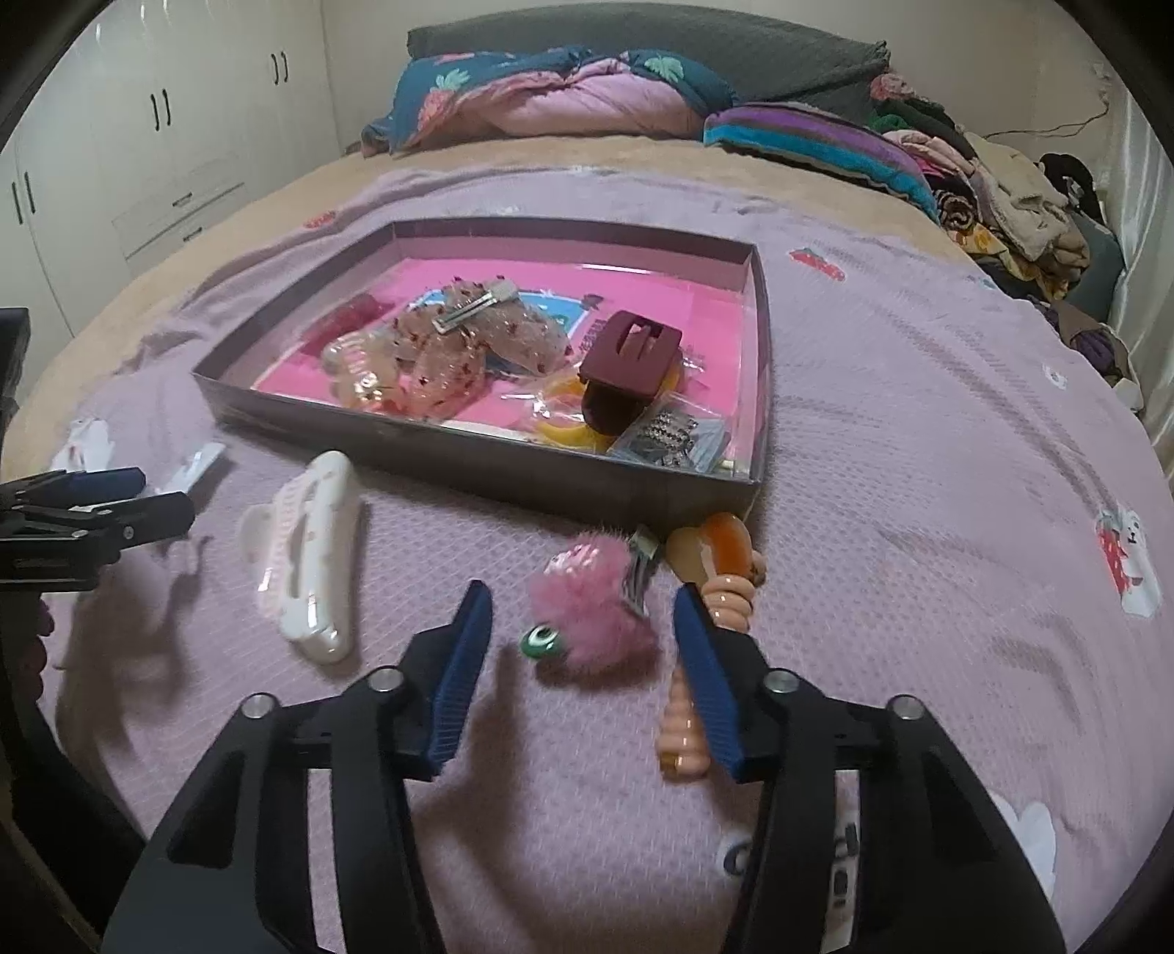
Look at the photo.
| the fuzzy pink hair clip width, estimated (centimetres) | 3.3 |
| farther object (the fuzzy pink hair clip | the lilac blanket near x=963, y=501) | lilac blanket |
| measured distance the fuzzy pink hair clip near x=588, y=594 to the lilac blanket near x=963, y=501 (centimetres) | 18.9 |
